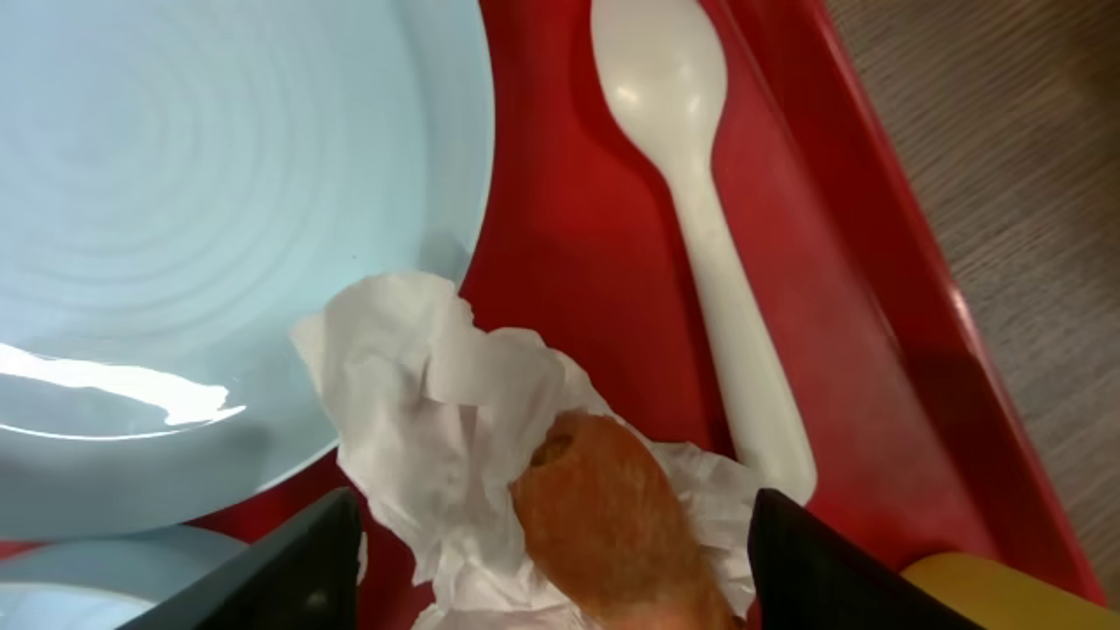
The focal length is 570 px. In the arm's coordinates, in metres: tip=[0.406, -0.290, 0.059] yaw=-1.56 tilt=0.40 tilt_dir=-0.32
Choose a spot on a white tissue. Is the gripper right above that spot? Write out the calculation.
White tissue: at (445, 394)
Going straight down, the gripper lands at: (538, 459)
Offset right in the picture ~ -0.019 m
Offset up in the picture ~ 0.017 m
Picture right, in the arm's axes = (cos(yaw), sin(yaw)) = (cos(-1.56), sin(-1.56)) = (0.011, -1.000)
Picture up, in the arm's axes = (-sin(yaw), cos(yaw)) = (1.000, 0.011)
Move = offset right * picture right + offset up * picture up = -0.019 * (0.011, -1.000) + 0.017 * (1.000, 0.011) = (0.017, 0.019) m
New position = tip + move = (0.406, -0.290) + (0.017, 0.019) = (0.423, -0.271) m
Distance to move = sqrt(0.017**2 + 0.019**2) = 0.025 m
Lined up (within 0.02 m)? 0.025 >= 0.02, so no
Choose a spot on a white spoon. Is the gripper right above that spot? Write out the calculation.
White spoon: at (658, 53)
Going straight down, the gripper lands at: (538, 459)
Offset right in the picture ~ 0.033 m
Offset up in the picture ~ 0.097 m
Picture right, in the arm's axes = (cos(yaw), sin(yaw)) = (cos(-1.56), sin(-1.56)) = (0.011, -1.000)
Picture up, in the arm's axes = (-sin(yaw), cos(yaw)) = (1.000, 0.011)
Move = offset right * picture right + offset up * picture up = 0.033 * (0.011, -1.000) + 0.097 * (1.000, 0.011) = (0.097, -0.032) m
New position = tip + move = (0.406, -0.290) + (0.097, -0.032) = (0.503, -0.322) m
Distance to move = sqrt(0.097**2 + (-0.032)**2) = 0.102 m
Lined up (within 0.02 m)? 0.102 >= 0.02, so no
